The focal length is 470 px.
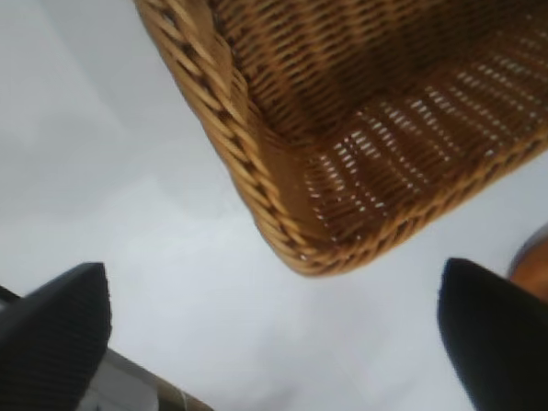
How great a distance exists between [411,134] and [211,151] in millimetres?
113

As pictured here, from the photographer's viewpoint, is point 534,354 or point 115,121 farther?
point 115,121

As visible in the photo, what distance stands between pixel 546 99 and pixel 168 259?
0.753 feet

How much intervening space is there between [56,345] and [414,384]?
1.322 feet

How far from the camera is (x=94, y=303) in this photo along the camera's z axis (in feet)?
0.376

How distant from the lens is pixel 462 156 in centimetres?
22.9

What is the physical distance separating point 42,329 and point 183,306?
230 mm

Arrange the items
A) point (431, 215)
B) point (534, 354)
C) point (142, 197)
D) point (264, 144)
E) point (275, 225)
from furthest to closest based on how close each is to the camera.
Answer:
point (142, 197), point (264, 144), point (431, 215), point (275, 225), point (534, 354)

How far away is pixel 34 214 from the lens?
26.1cm

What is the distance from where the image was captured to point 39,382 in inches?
3.61

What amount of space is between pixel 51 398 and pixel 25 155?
0.184 m

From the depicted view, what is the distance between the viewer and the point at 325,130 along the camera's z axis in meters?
0.269

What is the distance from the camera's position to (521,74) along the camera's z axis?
254 millimetres

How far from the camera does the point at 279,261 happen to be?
0.328 meters

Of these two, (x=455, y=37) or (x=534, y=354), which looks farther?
(x=455, y=37)

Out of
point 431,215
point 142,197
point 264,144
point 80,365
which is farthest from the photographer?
point 142,197

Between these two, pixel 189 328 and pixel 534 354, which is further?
pixel 189 328

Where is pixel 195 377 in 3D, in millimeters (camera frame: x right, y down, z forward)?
(-57, 124, 348)

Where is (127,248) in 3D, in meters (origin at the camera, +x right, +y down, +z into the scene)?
(-0.088, 0.026, 0.287)

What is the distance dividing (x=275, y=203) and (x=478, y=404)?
0.341ft

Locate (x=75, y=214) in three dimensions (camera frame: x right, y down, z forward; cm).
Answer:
(-11.1, 0.5, 26.8)

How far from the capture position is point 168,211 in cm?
28.5

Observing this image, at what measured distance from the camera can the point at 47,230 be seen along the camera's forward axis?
267mm
